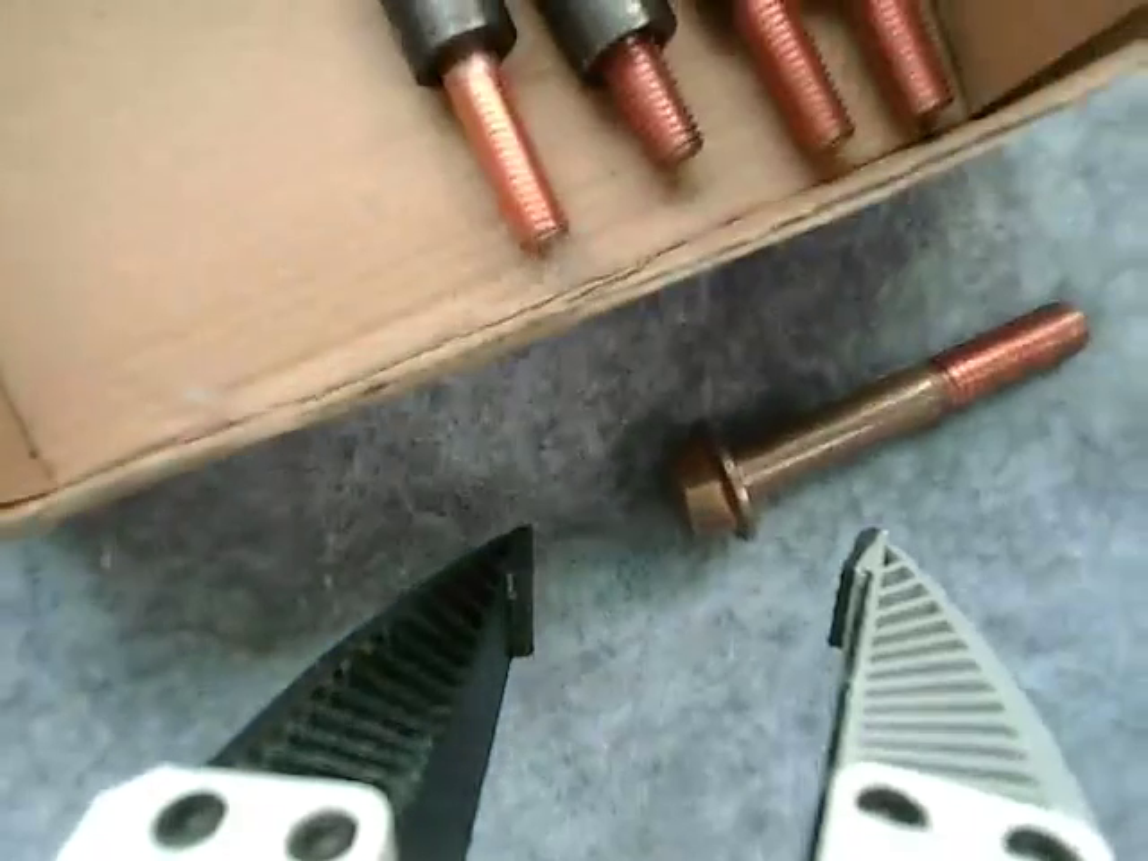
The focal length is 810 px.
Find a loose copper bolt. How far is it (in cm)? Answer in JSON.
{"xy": [879, 415], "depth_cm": 12.5}
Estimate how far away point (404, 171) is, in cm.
12.3
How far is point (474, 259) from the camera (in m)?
0.125
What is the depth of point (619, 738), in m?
0.138
